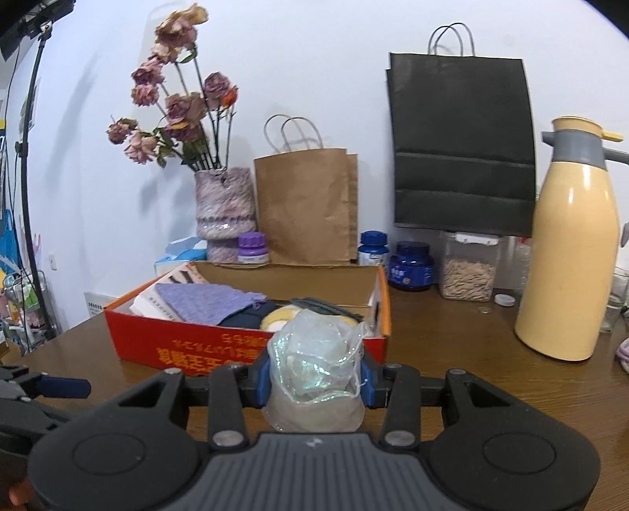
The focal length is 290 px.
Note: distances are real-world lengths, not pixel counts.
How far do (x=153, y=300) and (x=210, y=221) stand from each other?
11.10 inches

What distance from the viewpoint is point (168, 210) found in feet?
2.42

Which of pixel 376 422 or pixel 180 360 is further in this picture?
pixel 180 360

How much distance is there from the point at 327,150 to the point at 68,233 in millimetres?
1219

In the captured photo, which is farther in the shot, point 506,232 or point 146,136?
point 146,136

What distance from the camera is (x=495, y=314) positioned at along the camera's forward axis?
0.41m

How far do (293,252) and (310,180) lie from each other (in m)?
0.14

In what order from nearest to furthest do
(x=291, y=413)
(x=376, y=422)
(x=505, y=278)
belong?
(x=291, y=413) → (x=376, y=422) → (x=505, y=278)

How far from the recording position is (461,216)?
1.382ft

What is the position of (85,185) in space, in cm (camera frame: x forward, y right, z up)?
(83.0, -89.6, 38.4)

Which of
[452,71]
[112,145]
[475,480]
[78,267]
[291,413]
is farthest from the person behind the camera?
[78,267]

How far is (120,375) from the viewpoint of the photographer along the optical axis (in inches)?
10.80

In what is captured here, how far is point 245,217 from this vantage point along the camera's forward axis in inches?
22.68

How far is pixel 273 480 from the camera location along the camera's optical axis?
0.04m

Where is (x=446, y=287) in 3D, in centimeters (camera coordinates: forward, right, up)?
(47.9, 23.1, -0.7)

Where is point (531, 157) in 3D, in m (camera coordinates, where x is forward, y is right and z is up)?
(0.345, 0.352, 0.205)

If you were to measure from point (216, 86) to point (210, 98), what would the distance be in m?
0.02

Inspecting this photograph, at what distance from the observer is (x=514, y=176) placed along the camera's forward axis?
370 millimetres

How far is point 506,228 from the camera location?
39.7 cm

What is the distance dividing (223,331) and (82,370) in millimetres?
226

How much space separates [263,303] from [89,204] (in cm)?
97.6

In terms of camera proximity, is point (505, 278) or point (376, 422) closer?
point (376, 422)

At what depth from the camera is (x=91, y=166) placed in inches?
31.29
